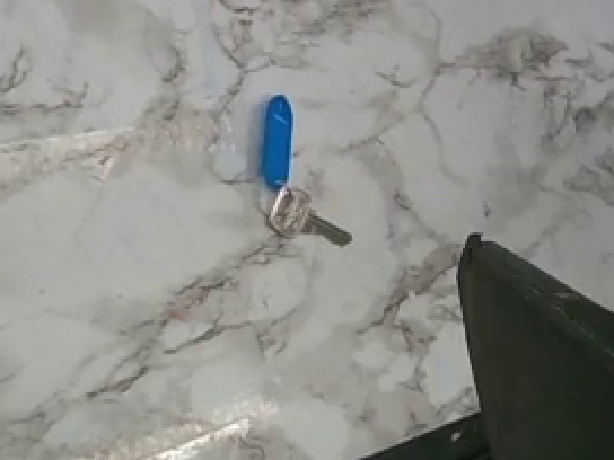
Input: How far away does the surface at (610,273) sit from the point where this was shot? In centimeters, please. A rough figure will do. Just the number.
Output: 61
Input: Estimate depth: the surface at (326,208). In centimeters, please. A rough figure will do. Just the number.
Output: 46
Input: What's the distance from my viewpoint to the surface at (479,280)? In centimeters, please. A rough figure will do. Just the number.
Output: 14
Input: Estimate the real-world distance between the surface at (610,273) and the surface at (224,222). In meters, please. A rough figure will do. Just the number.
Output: 0.30
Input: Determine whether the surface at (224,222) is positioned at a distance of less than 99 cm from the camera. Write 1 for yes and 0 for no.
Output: 1
